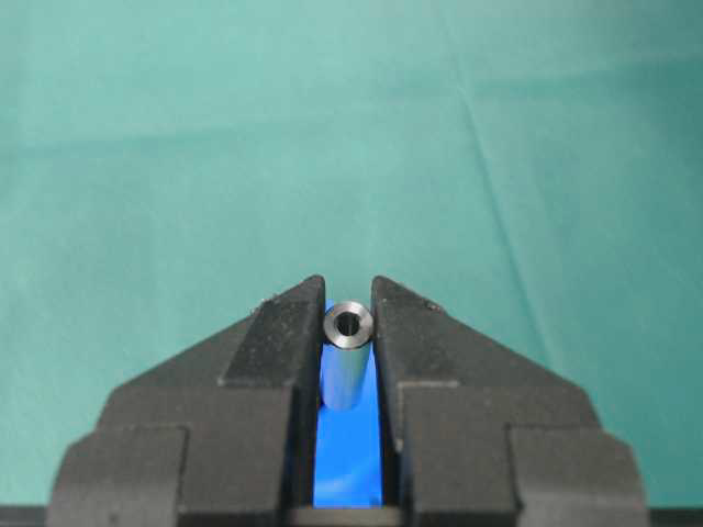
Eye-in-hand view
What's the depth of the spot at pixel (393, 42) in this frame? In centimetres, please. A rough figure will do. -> Approximately 36 centimetres.
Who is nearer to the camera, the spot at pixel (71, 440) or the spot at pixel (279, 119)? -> The spot at pixel (71, 440) is closer.
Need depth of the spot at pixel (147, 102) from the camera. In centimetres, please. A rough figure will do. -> The spot at pixel (147, 102) sits about 34 centimetres away.
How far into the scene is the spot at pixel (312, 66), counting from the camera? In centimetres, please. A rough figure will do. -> Approximately 35 centimetres.
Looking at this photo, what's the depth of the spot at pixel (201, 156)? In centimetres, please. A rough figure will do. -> About 33 centimetres from the camera.
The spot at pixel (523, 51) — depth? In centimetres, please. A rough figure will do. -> Looks like 35 centimetres.
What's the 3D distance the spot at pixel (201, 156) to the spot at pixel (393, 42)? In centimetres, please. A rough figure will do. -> Somewhere around 11 centimetres.
